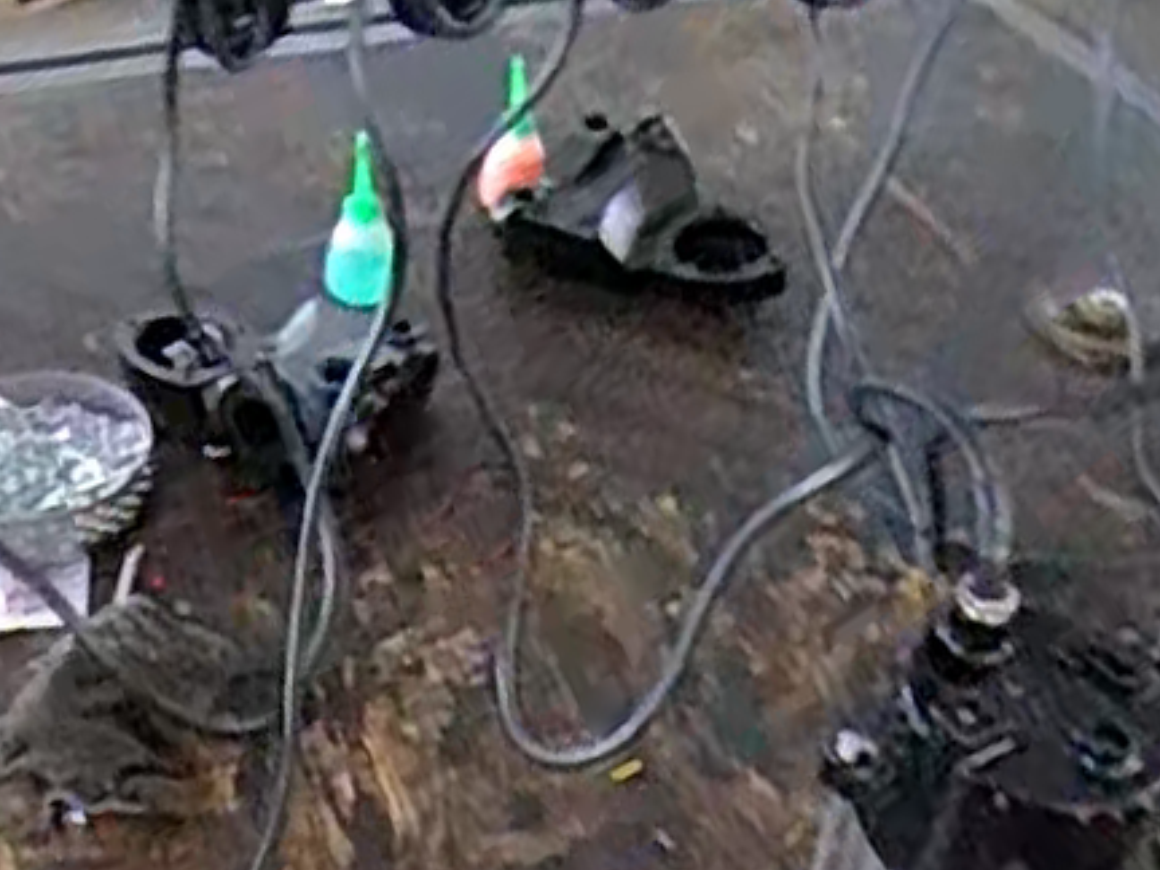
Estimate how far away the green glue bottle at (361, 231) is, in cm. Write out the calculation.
Edges: (368, 134), (334, 301)
Real size: about 11.4 cm
Size in the image = sqrt((368 - 334)^2 + (301 - 134)^2) = 170 px
Focal length: about 1720 px
Depth = focal length * real size / size in the image = 1720 * 11.4 / 170 = 115.3 cm
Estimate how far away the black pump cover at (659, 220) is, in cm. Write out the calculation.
Edges: (497, 223), (786, 265)
Real size: about 19.8 cm
Size in the image = sqrt((786 - 497)^2 + (265 - 223)^2) = 292 px
Depth = focal length * real size / size in the image = 1720 * 19.8 / 292 = 116.6 cm
